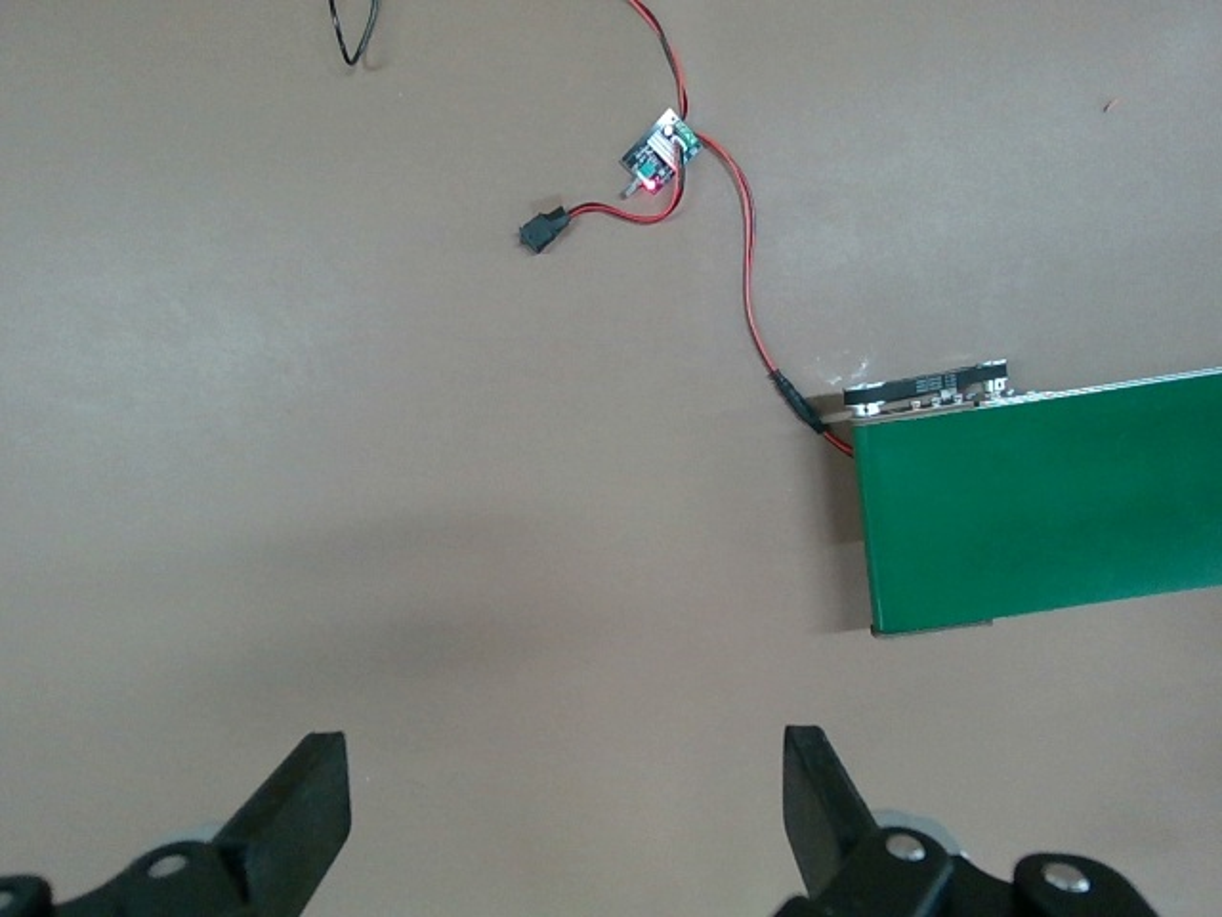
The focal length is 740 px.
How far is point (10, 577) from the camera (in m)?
0.602
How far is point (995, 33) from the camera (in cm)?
52.2
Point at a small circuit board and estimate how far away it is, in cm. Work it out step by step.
Pixel: (652, 161)
Edge pixels: (623, 193), (686, 126)
Apparent size = √((686 − 623)² + (193 − 126)²) = 92 px
Physical size ≈ 6.4 cm
Depth = focal length × physical size ÷ apparent size = 740 × 6.4 ÷ 92 = 51.5 cm
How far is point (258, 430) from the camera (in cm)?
58.0
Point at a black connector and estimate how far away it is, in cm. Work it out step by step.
Pixel: (537, 234)
Edge pixels: (525, 245), (562, 208)
Apparent size = √((562 − 525)² + (245 − 208)²) = 52 px
Physical size ≈ 3.8 cm
Depth = focal length × physical size ÷ apparent size = 740 × 3.8 ÷ 52 = 54.1 cm
